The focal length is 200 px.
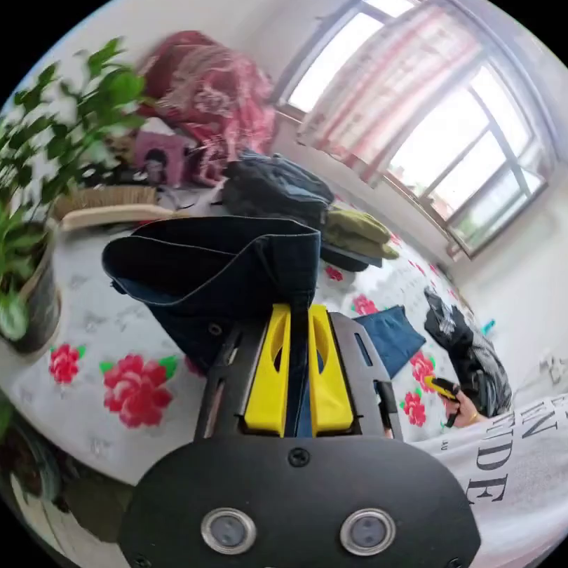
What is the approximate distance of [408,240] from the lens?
79.14 inches

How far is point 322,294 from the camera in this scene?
671 millimetres

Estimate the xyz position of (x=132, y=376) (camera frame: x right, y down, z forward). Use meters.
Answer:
(-0.285, 0.160, 0.279)

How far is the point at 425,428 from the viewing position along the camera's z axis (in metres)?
0.447

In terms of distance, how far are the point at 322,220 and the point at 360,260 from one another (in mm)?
242

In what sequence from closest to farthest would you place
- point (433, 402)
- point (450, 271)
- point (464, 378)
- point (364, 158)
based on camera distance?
point (433, 402), point (464, 378), point (364, 158), point (450, 271)

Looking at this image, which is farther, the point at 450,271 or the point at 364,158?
the point at 450,271

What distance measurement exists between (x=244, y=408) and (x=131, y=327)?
41.0 cm

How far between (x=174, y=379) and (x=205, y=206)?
0.612 metres

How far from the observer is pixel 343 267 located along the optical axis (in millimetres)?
857

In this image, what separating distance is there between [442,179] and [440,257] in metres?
1.025

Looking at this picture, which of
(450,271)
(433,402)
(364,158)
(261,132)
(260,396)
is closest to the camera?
(260,396)

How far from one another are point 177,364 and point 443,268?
10.060ft

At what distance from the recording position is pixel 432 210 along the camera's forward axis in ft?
6.433

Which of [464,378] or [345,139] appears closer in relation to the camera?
[464,378]

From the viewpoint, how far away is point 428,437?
42.3 cm

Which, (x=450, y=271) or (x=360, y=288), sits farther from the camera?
(x=450, y=271)

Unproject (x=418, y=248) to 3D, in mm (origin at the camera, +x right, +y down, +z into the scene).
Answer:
(1630, -474, 2058)

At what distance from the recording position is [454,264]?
83.99 inches

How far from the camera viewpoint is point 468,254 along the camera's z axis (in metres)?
1.892

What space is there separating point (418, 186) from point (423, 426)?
7.873 feet

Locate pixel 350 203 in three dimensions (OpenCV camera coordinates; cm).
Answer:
(60.7, -76.8, 170.0)

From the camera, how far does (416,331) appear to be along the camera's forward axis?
818 mm
